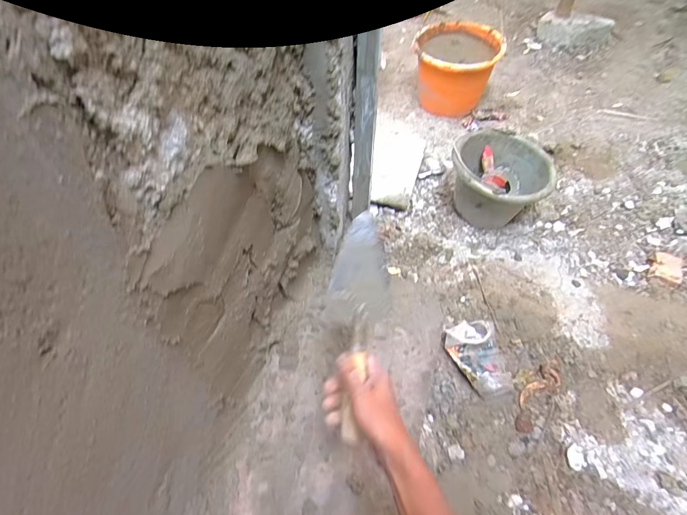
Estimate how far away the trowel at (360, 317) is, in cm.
54.6
